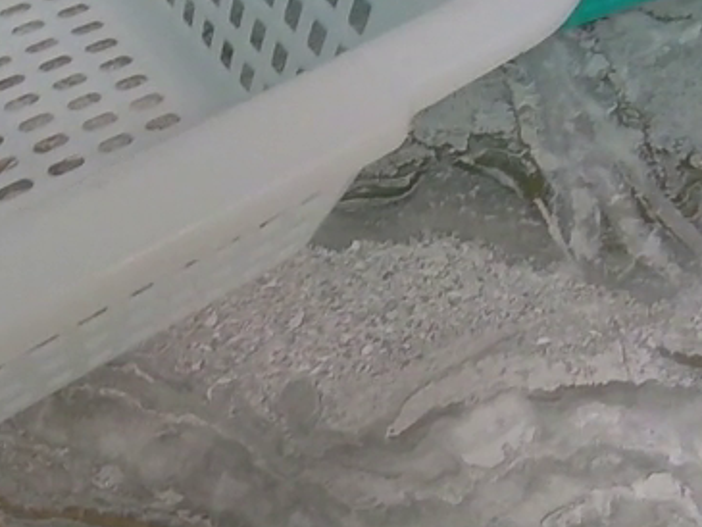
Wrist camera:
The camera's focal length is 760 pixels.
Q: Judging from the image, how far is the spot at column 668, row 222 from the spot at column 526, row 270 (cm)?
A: 5.0
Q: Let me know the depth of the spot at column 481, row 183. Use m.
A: 0.235
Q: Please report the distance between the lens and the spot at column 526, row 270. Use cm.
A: 22.0
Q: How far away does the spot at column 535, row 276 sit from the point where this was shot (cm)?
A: 21.9
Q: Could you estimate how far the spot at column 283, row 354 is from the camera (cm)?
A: 19.7
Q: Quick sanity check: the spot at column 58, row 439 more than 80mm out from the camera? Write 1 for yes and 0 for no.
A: 1
